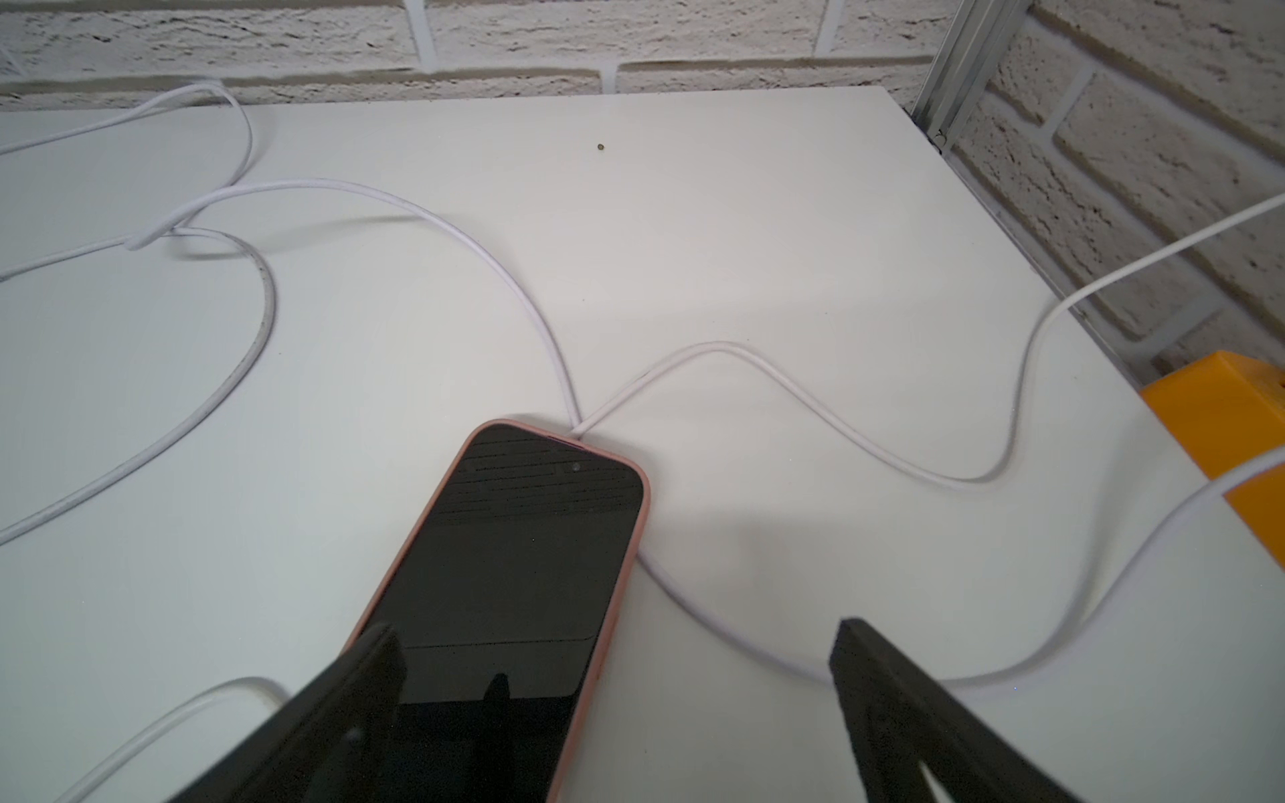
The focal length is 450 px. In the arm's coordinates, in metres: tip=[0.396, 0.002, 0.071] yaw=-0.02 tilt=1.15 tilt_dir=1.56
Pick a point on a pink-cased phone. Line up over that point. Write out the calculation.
Pink-cased phone: at (528, 569)
Spot straight below the gripper: (626, 694)
Gap right in the image ≈ -0.034 m
Gap up in the image ≈ 0.031 m
Image right, in the arm's axes = (cos(yaw), sin(yaw)) = (cos(-0.02), sin(-0.02)) = (1.000, -0.020)
Image up, in the arm's axes = (-sin(yaw), cos(yaw)) = (0.020, 1.000)
Move = gap right · image right + gap up · image up = -0.034 · (1.000, -0.020) + 0.031 · (0.020, 1.000) = (-0.033, 0.032) m
Target = tip + move = (0.396, 0.002) + (-0.033, 0.032) = (0.363, 0.034) m
Distance to move = √((-0.033)² + 0.032²) = 0.046 m
Lined up before moving (within 0.02 m)? 0.046 ≥ 0.02, so no
